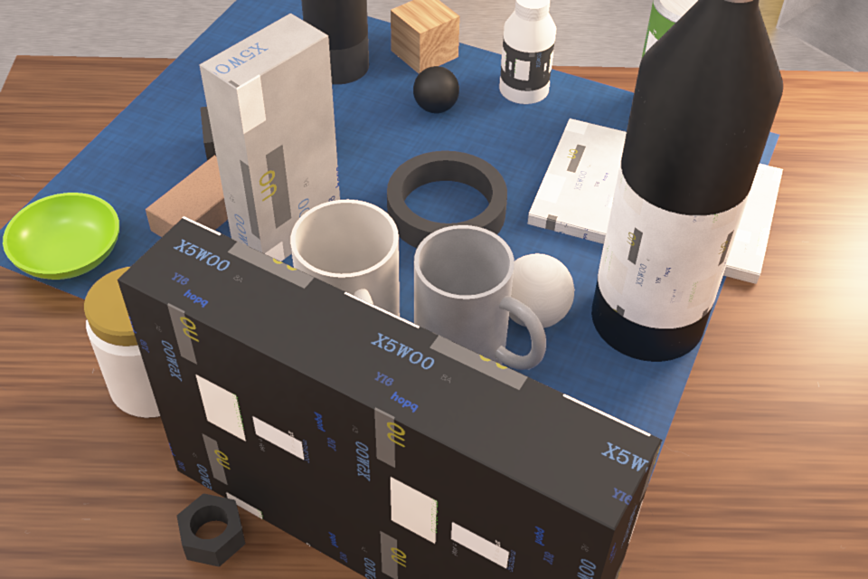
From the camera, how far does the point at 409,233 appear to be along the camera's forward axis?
866mm

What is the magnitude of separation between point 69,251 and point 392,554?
40.0 centimetres

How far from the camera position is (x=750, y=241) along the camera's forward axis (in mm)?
869

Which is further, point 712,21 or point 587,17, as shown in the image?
point 587,17

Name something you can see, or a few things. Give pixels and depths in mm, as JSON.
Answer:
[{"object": "cube", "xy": [424, 33], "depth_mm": 993}, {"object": "ball", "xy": [436, 90], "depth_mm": 955}]

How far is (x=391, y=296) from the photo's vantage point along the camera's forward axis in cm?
75.8

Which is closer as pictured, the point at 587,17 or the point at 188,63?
the point at 188,63

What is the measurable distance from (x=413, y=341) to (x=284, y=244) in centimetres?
32.2

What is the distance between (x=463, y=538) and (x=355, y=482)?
0.227 feet

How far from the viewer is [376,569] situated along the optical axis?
2.175 feet

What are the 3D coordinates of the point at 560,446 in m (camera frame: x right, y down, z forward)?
(0.061, 0.076, 0.514)

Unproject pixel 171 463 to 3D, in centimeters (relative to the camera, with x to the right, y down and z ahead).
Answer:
(-18.2, 12.1, 73.6)

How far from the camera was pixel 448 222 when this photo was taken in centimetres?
89.4

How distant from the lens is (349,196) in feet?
2.99

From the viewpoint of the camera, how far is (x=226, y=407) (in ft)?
2.03

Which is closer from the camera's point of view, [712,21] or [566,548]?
[566,548]

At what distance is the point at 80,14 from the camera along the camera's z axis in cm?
221.1

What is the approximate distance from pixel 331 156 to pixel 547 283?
201 mm
